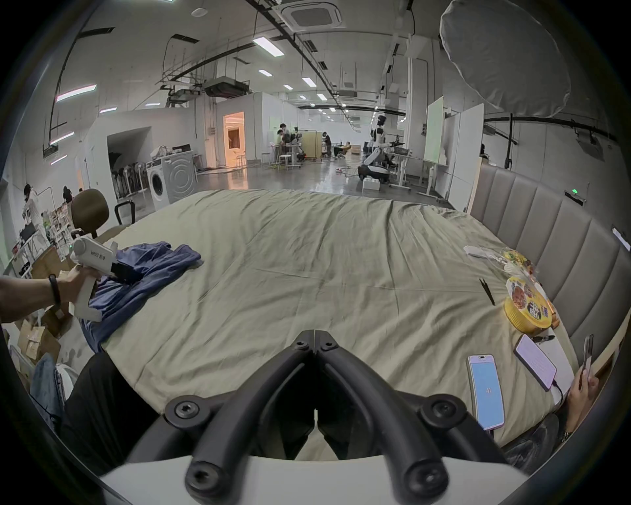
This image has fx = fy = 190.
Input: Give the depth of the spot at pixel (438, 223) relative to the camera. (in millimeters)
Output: 735 millimeters
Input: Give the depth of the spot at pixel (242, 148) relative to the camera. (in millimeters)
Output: 6357 millimeters
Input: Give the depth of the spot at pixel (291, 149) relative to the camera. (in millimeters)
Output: 5733 millimeters
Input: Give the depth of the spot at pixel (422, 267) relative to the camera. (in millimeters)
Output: 463 millimeters
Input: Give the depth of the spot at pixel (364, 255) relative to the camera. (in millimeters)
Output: 504 millimeters
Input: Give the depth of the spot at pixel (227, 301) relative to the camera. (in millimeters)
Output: 349 millimeters
